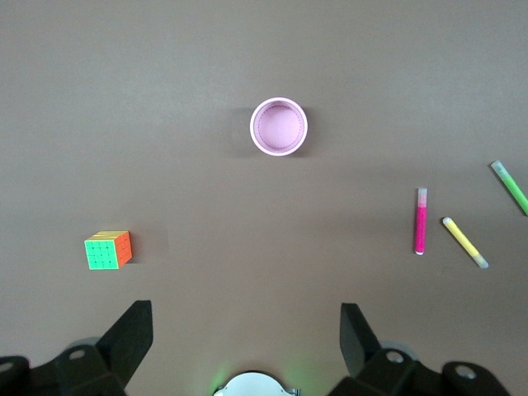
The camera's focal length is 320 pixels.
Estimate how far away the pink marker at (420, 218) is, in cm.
62.5
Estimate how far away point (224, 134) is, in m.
0.60
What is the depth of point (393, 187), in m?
0.61
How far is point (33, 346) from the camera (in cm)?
73.7
